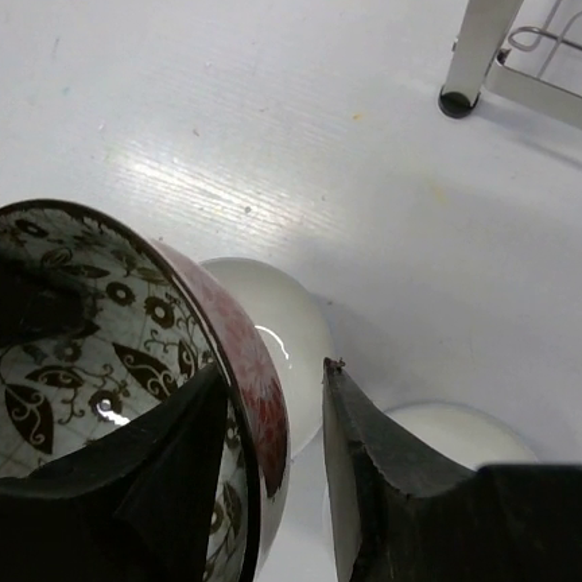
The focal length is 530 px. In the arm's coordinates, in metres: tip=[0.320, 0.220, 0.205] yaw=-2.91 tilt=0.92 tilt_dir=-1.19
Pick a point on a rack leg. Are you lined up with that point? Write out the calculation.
Rack leg: at (492, 14)
Going straight down, the gripper lands at: (346, 348)
Gap right in the picture ≈ 0.074 m
Gap up in the picture ≈ 0.149 m
Picture right, in the arm's axes = (cos(yaw), sin(yaw)) = (cos(-2.91), sin(-2.91)) = (-0.973, -0.230)
Picture up, in the arm's axes = (-sin(yaw), cos(yaw)) = (0.230, -0.973)
Move = gap right × picture right + gap up × picture up = 0.074 × (-0.973, -0.230) + 0.149 × (0.230, -0.973) = (-0.038, -0.162) m
Goal = tip + move = (0.320, 0.220) + (-0.038, -0.162) = (0.282, 0.058) m
Distance to move = √((-0.038)² + (-0.162)²) = 0.166 m
Lined up (within 0.02 m)? 0.166 ≥ 0.02, so no
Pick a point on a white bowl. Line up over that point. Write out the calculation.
White bowl: at (249, 286)
Going straight down, the gripper lands at: (346, 348)
Gap right in the picture ≈ -0.056 m
Gap up in the picture ≈ 0.039 m
Picture right, in the arm's axes = (cos(yaw), sin(yaw)) = (cos(-2.91), sin(-2.91)) = (-0.973, -0.230)
Picture up, in the arm's axes = (-sin(yaw), cos(yaw)) = (0.230, -0.973)
Move = gap right × picture right + gap up × picture up = -0.056 × (-0.973, -0.230) + 0.039 × (0.230, -0.973) = (0.063, -0.025) m
Goal = tip + move = (0.320, 0.220) + (0.063, -0.025) = (0.383, 0.195) m
Distance to move = √(0.063² + (-0.025)²) = 0.068 m
Already lined up (within 0.02 m)? 0.068 ≥ 0.02, so no
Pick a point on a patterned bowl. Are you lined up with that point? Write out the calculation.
Patterned bowl: at (14, 408)
Going straight down, the gripper lands at: (346, 348)
Gap right in the picture ≈ -0.083 m
Gap up in the picture ≈ -0.011 m
Picture right, in the arm's axes = (cos(yaw), sin(yaw)) = (cos(-2.91), sin(-2.91)) = (-0.973, -0.230)
Picture up, in the arm's axes = (-sin(yaw), cos(yaw)) = (0.230, -0.973)
Move = gap right × picture right + gap up × picture up = -0.083 × (-0.973, -0.230) + (-0.011) × (0.230, -0.973) = (0.078, 0.030) m
Goal = tip + move = (0.320, 0.220) + (0.078, 0.030) = (0.398, 0.250) m
Distance to move = √(0.078² + 0.030²) = 0.084 m
Lined up (within 0.02 m)? 0.084 ≥ 0.02, so no
